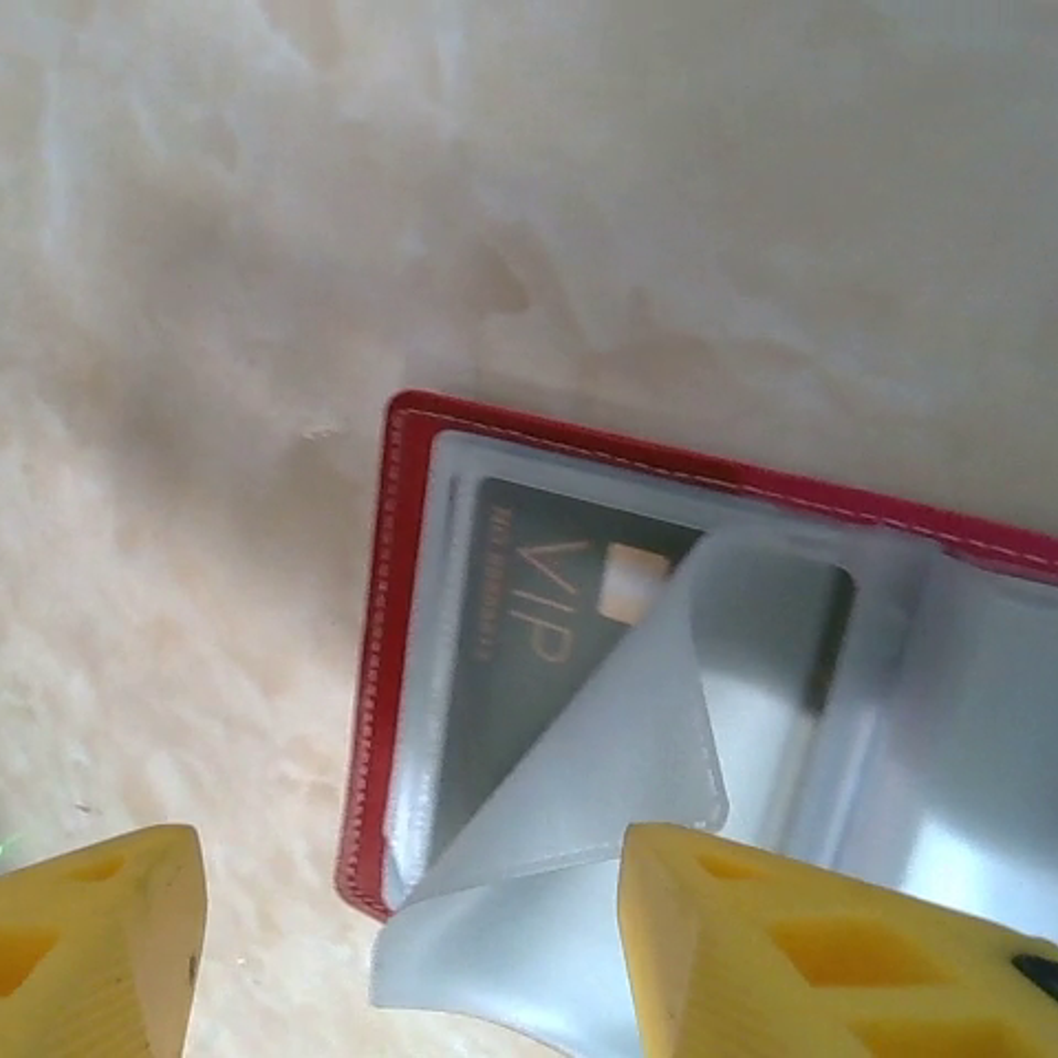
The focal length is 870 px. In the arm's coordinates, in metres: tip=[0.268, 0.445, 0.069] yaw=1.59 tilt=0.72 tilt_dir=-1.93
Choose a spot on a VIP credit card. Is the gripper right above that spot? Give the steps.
VIP credit card: pixel (565, 574)
Spot straight below the gripper: (598, 731)
Error right in the image ~ -0.011 m
Error up in the image ~ 0.020 m
Image right, in the arm's axes = (cos(yaw), sin(yaw)) = (cos(1.59), sin(1.59)) = (-0.019, 1.000)
Image up, in the arm's axes = (-sin(yaw), cos(yaw)) = (-1.000, -0.019)
Move = error right * image right + error up * image up = -0.011 * (-0.019, 1.000) + 0.020 * (-1.000, -0.019) = (-0.020, -0.011) m
New position = tip + move = (0.268, 0.445) + (-0.020, -0.011) = (0.248, 0.434) m
Distance to move = sqrt((-0.020)**2 + (-0.011)**2) = 0.023 m
Lined up (within 0.02 m)? 0.023 >= 0.02, so no
